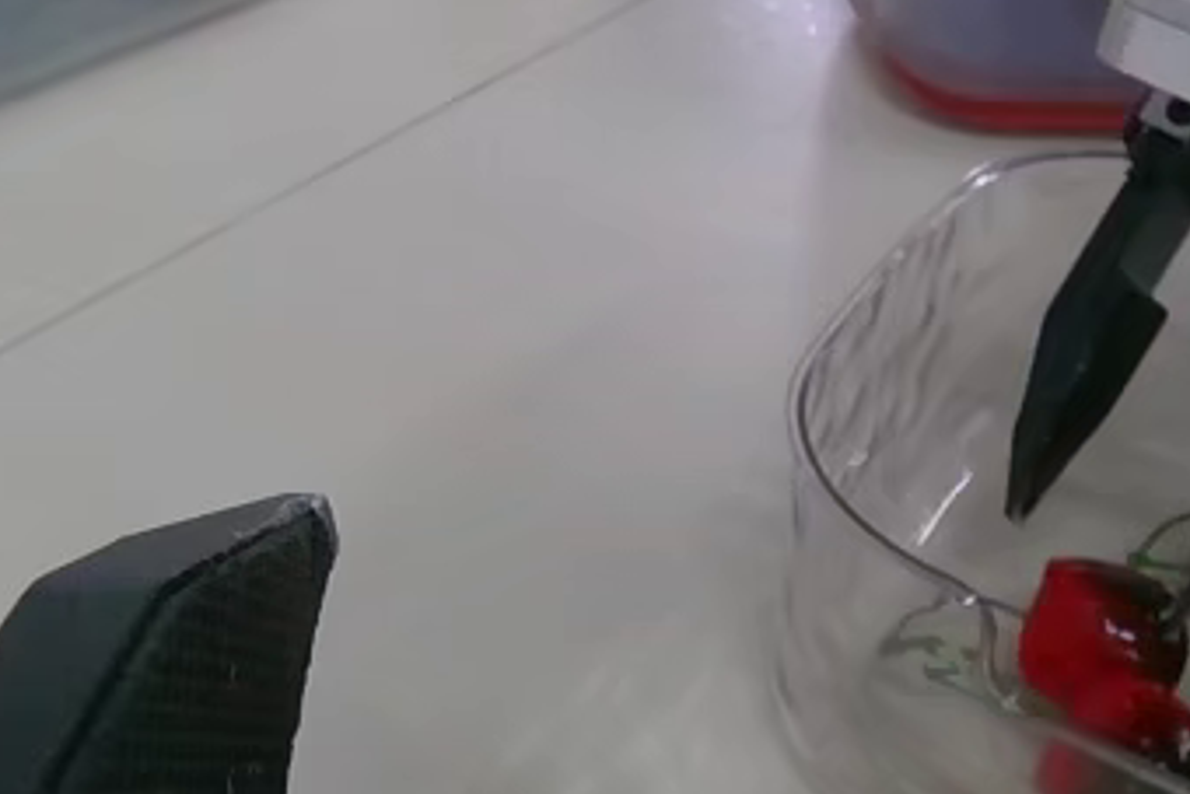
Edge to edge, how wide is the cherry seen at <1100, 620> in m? Approx. 0.029 metres.
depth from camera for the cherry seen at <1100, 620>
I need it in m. Approx. 0.252 metres.
